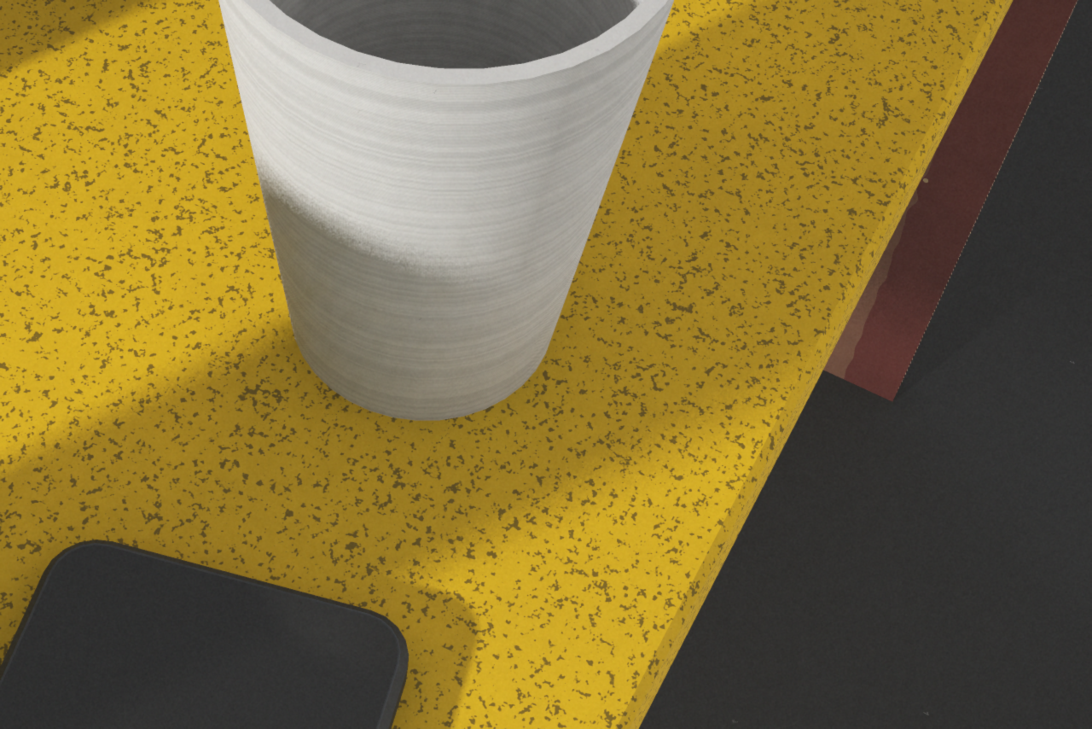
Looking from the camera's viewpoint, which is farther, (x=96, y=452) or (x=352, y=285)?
(x=96, y=452)

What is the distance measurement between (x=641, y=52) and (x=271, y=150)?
6.4 cm

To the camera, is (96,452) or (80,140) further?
(80,140)

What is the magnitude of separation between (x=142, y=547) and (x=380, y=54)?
104mm

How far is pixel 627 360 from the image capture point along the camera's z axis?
37.9 cm

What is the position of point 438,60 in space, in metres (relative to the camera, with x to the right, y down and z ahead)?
(-0.021, -0.059, 0.361)

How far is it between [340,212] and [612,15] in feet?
0.203

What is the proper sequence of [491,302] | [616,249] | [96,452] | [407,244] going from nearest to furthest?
[407,244], [491,302], [96,452], [616,249]

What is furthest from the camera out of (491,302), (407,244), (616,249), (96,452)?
(616,249)

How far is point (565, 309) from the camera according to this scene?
0.385 metres

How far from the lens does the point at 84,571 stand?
1.092 ft

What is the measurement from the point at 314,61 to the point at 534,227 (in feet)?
0.181

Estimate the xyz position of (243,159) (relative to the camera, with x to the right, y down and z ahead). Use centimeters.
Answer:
(-6.5, -4.4, 39.9)

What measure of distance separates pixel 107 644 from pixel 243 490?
0.043 meters

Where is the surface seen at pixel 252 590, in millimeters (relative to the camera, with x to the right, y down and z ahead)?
(-53, 41, 334)

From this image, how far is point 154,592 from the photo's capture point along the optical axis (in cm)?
33.2

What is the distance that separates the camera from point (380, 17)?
1.149 feet

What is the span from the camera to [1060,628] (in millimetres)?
1204

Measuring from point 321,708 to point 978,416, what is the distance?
3.371ft

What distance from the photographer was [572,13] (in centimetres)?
33.9

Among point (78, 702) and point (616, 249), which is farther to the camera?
point (616, 249)

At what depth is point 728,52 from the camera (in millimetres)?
430

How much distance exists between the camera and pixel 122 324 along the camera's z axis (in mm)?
373
